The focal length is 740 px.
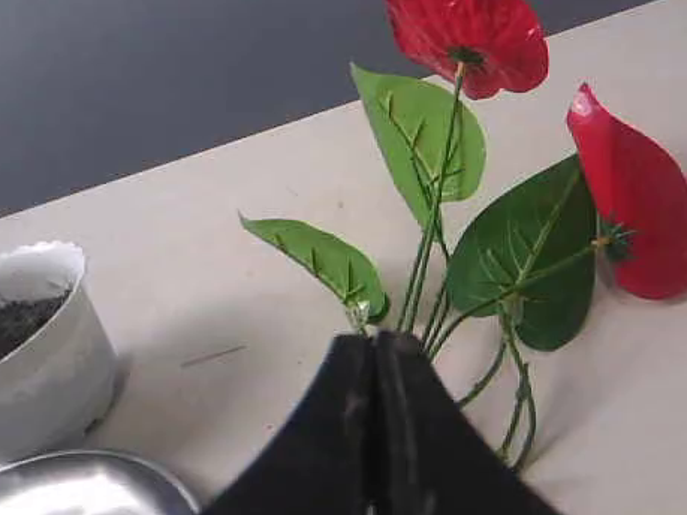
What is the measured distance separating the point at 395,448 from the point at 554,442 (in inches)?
10.38

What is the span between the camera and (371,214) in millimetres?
523

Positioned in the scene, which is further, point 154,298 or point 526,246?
point 154,298

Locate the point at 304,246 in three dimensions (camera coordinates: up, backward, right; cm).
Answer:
(0.7, -43.5, -2.3)

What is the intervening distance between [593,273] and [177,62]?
77.7cm

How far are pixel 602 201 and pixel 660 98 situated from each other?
19.7cm

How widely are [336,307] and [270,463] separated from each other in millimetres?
374

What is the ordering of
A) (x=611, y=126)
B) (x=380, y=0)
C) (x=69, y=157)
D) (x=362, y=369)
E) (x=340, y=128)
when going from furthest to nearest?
(x=69, y=157)
(x=380, y=0)
(x=340, y=128)
(x=611, y=126)
(x=362, y=369)

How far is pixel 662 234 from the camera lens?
354 mm

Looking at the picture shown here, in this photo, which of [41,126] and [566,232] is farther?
[41,126]

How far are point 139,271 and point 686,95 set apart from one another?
421mm

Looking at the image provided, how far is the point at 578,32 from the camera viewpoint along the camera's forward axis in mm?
638

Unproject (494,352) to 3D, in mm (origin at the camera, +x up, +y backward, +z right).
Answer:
(-48, -380, 77)

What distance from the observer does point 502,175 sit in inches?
19.74

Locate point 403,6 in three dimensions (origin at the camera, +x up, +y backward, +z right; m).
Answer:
(0.133, -0.380, 0.032)

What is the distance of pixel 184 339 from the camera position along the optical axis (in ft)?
1.60

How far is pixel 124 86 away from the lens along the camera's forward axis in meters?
1.04

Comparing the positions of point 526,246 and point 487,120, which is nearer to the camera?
point 526,246

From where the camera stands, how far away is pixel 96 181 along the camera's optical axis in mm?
1145

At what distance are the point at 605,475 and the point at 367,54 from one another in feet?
2.59

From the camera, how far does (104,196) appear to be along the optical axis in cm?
72.3

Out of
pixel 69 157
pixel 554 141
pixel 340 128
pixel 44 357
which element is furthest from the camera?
pixel 69 157

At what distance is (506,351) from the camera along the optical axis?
0.38 m
